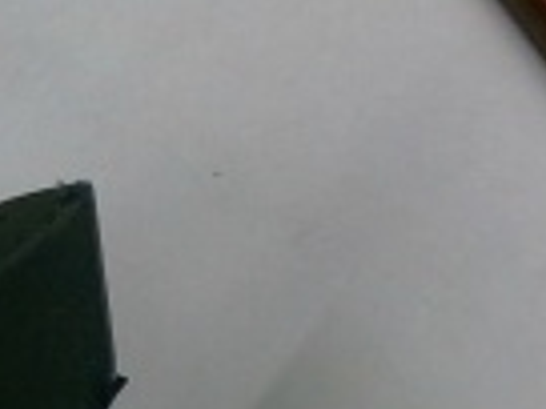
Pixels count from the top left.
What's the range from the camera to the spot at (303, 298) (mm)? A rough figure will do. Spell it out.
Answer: one hundred thirty-four millimetres
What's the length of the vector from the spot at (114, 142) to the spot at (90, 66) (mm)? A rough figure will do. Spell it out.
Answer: eighteen millimetres
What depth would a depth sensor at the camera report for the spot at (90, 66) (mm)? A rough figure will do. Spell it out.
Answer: one hundred sixty-one millimetres
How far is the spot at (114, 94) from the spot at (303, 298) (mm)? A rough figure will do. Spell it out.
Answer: fifty-one millimetres
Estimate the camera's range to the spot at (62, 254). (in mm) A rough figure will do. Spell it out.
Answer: eighty-two millimetres
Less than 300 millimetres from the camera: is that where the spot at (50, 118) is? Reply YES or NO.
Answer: YES
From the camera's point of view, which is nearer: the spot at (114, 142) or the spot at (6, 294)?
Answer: the spot at (6, 294)
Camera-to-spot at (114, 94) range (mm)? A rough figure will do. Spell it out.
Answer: one hundred fifty-eight millimetres
